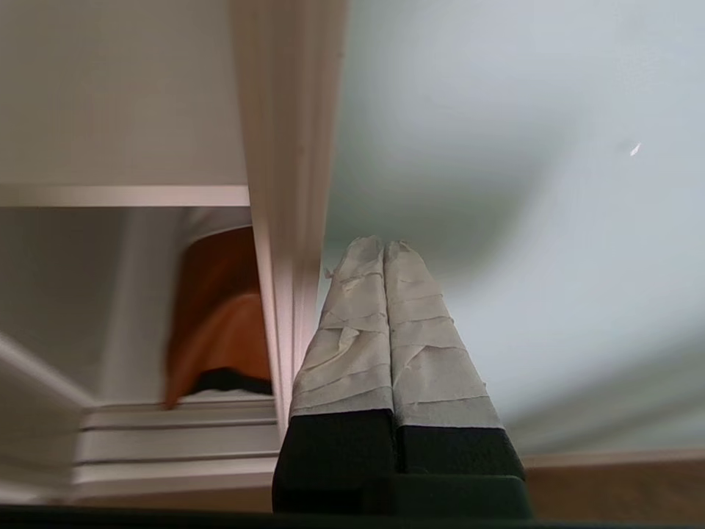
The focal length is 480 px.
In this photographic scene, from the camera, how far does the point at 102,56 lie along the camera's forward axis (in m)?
0.26

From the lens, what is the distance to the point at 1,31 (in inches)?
10.96

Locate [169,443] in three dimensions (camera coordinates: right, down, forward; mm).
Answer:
(-237, 231, 602)

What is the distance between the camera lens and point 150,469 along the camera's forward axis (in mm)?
587

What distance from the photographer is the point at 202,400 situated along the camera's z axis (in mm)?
642

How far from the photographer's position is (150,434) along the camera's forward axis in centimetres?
60.4

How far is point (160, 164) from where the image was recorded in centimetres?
23.0

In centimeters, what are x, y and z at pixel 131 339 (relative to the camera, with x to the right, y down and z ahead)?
(-28.7, 9.6, 60.2)

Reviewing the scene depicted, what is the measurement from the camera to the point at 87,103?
247 millimetres

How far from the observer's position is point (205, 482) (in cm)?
59.4

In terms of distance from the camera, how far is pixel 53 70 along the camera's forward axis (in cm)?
25.9

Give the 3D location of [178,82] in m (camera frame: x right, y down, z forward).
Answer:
(-0.096, -0.100, 0.259)
